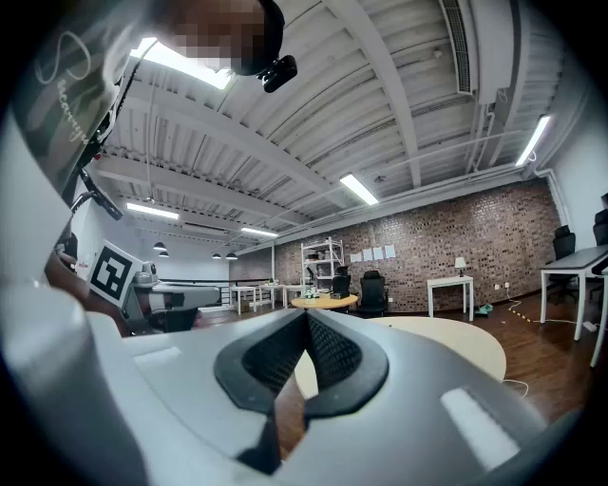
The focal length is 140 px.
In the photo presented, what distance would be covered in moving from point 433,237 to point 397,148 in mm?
1943

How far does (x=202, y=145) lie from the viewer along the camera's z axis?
1594 millimetres

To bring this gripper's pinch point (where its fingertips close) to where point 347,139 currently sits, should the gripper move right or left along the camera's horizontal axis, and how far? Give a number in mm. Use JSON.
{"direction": "right", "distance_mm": 565}

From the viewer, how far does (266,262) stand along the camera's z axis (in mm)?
5643

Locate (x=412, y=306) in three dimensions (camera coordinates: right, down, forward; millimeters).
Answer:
(2229, 1427, 2489)

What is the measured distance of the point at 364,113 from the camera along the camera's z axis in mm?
1347

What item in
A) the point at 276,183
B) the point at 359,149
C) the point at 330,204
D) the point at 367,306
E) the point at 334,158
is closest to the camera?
the point at 359,149

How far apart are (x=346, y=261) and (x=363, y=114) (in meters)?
3.207

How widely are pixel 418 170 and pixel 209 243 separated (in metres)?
7.351

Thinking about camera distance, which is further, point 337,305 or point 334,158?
point 334,158

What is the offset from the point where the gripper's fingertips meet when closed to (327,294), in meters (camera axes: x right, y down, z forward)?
(0.295, 0.791, 1.979)

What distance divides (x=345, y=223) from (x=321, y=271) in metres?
1.559

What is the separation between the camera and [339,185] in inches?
115.75

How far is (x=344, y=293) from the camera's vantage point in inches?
78.45

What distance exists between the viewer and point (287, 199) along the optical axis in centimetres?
348.5

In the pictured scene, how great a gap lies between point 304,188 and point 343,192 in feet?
3.071

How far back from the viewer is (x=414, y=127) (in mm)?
1417

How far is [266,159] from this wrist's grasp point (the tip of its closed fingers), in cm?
208.5

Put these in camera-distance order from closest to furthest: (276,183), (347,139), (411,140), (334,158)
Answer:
1. (411,140)
2. (347,139)
3. (334,158)
4. (276,183)

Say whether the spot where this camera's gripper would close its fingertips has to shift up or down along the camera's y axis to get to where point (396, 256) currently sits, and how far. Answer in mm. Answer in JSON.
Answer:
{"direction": "down", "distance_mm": 335}

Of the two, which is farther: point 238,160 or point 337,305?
point 238,160

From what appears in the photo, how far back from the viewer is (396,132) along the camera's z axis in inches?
61.65

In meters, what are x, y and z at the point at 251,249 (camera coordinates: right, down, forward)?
(-2.546, 0.430, 6.090)

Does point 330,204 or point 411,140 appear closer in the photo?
point 411,140

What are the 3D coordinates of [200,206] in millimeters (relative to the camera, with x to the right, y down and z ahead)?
(-2943, -908, 3318)

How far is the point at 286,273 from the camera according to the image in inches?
200.33

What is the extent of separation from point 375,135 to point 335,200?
157.2cm
